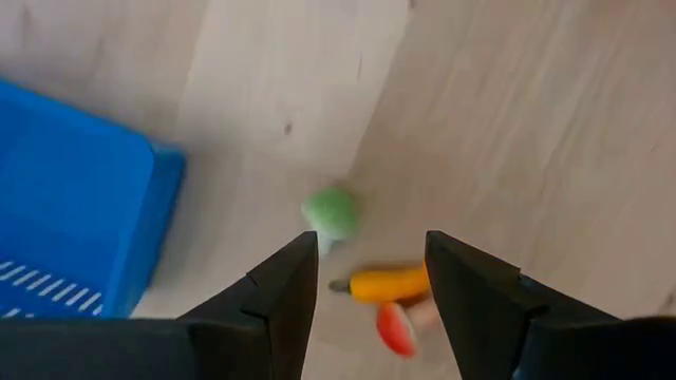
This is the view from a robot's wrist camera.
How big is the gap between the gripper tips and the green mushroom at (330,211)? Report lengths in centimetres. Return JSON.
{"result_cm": 4.9}
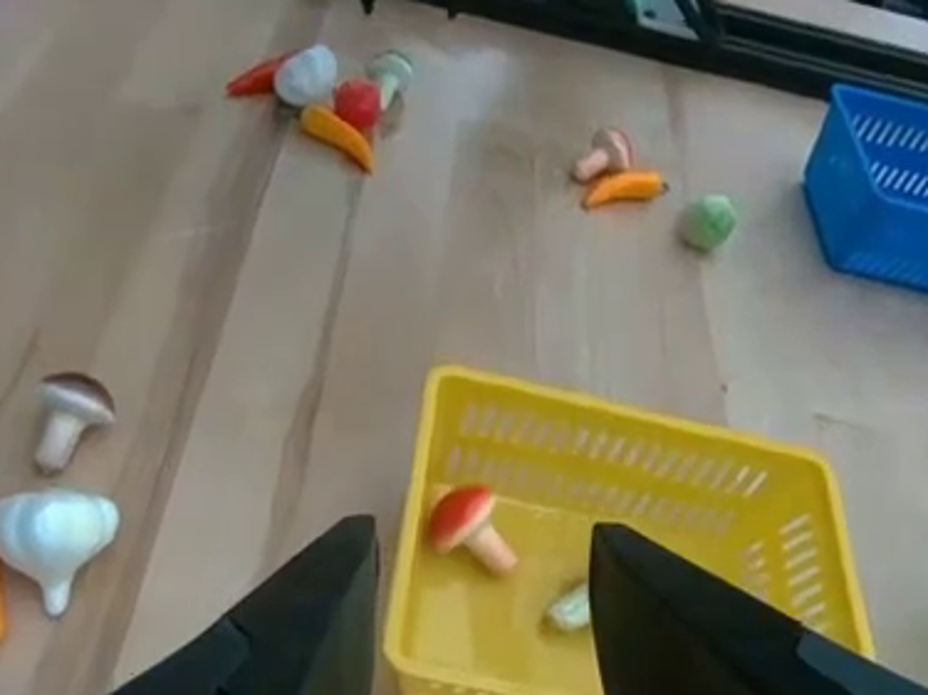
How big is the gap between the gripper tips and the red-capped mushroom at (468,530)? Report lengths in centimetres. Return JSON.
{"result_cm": 17.6}
